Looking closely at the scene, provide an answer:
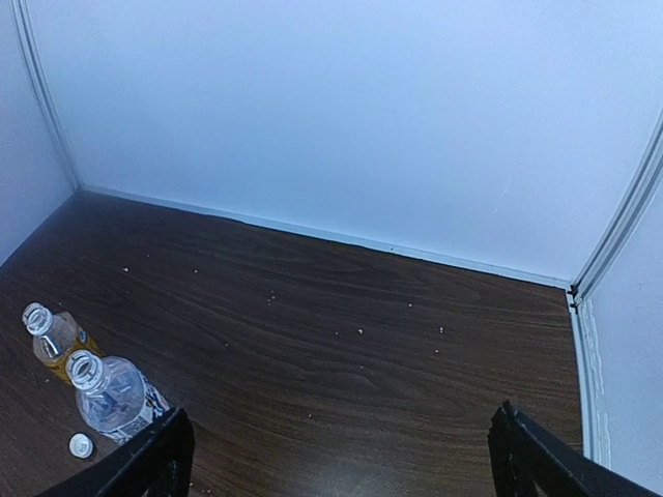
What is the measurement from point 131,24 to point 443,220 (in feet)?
2.036

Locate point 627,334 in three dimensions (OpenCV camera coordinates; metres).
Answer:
(0.415, 0.126, 0.371)

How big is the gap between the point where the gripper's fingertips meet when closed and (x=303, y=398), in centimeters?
32.9

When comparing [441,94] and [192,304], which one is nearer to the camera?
[441,94]

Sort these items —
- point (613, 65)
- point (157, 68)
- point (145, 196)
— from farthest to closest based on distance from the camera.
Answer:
point (145, 196) → point (157, 68) → point (613, 65)

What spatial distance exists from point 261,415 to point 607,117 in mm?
578

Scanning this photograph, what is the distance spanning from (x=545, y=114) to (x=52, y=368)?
2.107 ft

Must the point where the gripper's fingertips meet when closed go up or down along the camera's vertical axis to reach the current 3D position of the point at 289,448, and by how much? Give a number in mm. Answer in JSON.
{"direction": "down", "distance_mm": 171}

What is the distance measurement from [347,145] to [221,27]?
0.260 metres

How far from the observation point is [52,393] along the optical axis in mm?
355

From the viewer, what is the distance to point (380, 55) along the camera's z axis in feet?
1.304

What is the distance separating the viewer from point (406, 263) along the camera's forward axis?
557 millimetres

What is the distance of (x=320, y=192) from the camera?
1.853ft

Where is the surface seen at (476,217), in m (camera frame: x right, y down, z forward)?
(0.213, -0.044, 0.510)

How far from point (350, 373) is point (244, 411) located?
13.8cm

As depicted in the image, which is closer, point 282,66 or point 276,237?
point 282,66

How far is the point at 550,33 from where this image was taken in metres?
0.310

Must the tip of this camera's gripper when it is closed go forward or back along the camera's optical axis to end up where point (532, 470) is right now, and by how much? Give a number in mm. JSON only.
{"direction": "back", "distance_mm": 26}

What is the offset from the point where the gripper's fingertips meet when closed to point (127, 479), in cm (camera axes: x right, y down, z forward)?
(-4.8, -0.3, -3.6)

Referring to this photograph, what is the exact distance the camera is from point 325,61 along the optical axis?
0.422 m

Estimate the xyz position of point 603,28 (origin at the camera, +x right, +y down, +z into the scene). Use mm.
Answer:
(319, -261, 278)

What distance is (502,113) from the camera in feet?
1.304

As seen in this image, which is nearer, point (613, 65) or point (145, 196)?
point (613, 65)

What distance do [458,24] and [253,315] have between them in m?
0.466

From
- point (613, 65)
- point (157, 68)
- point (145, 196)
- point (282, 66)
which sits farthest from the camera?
point (145, 196)

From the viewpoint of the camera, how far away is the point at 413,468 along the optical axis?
1.077 feet

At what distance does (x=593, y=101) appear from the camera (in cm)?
34.1
